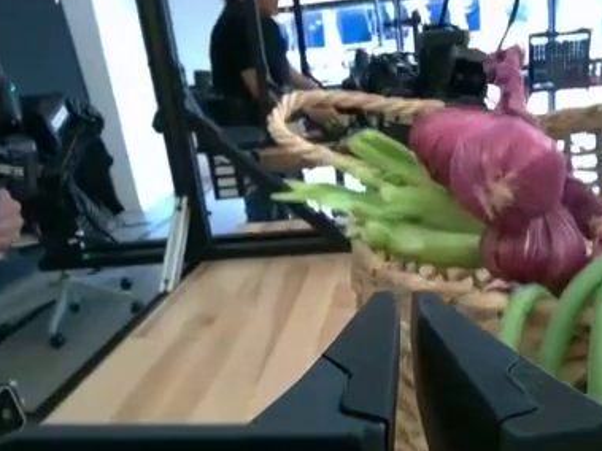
Would you say the dark red onion near (502,164) sits under 10 cm away from the camera?
=> no
With the surface at (496,294) as zero, what's the depth of the surface at (313,245)?
=> 59.6 cm
Please give distance of the surface at (316,277) from the surface at (575,250).
=> 50.8 cm
Depth-wise, how much farther is the surface at (316,277) than the surface at (443,169)?
=> 46.5 cm
Compute the depth of the surface at (575,250) in camera coordinates.
=> 22.9 cm
distance the surface at (70,407) and the dark red onion near (502,164)
=> 46.5 cm
Give me the range from the camera to the surface at (70,407).
=> 51.4 cm
What's the camera's distance to the surface at (170,291)?
=> 75.4 cm
